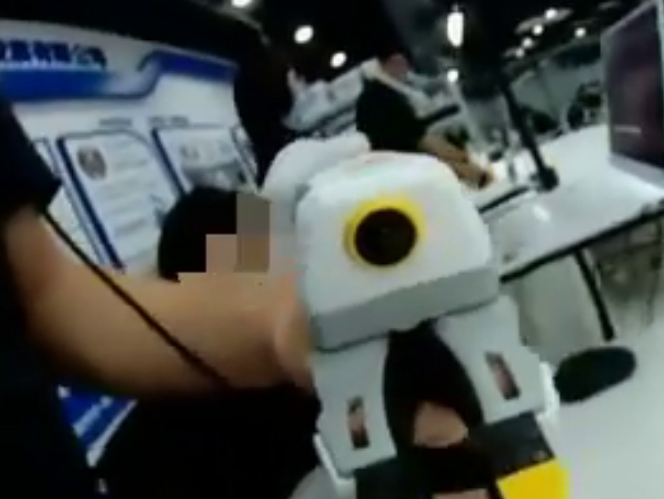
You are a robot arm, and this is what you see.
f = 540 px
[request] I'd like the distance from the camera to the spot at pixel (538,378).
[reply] 172mm
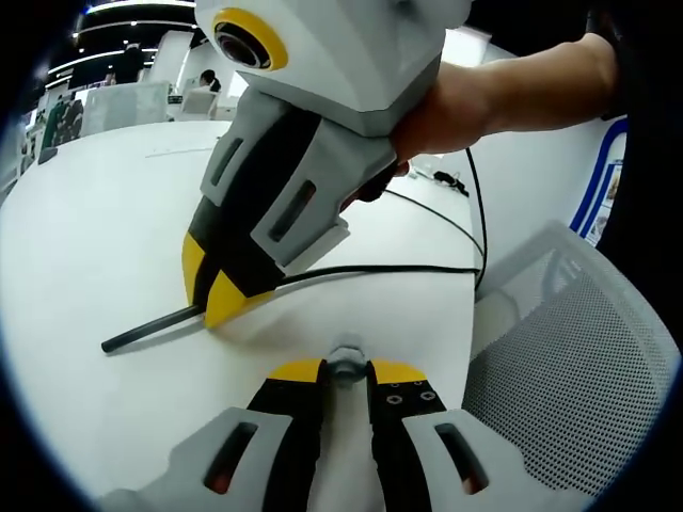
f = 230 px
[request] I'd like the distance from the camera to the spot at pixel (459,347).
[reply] 178mm
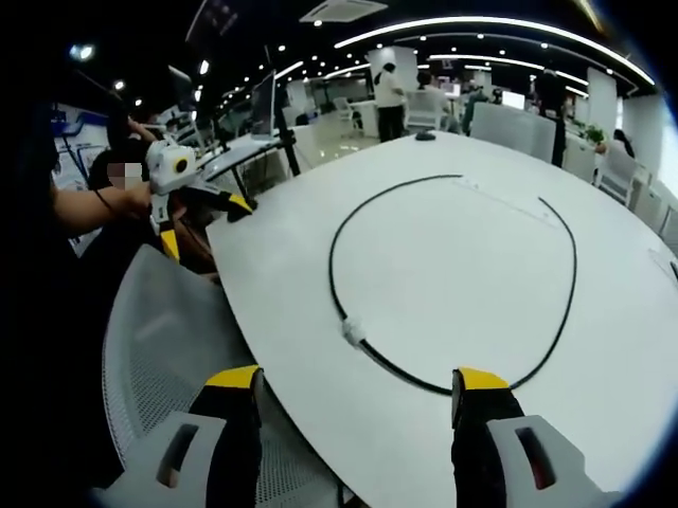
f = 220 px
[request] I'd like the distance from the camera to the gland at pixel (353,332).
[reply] 257mm
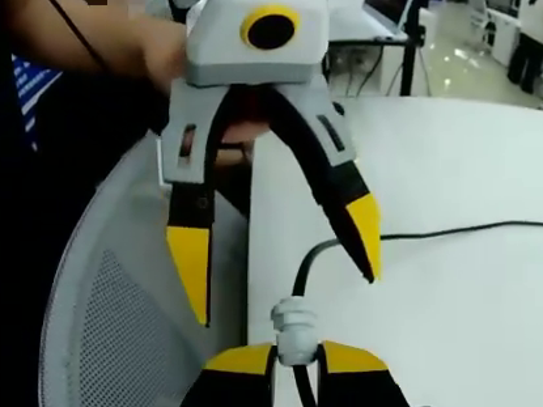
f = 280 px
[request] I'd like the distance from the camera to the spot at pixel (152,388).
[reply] 204mm
